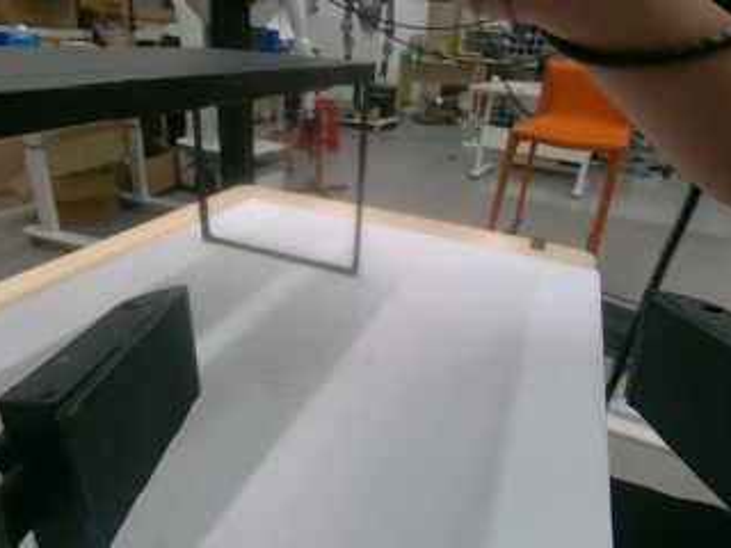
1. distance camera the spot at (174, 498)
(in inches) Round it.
Maybe 13 in.
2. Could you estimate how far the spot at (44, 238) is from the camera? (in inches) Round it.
Around 89 in.
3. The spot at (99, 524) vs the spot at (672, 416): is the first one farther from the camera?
No
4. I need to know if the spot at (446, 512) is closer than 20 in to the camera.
Yes
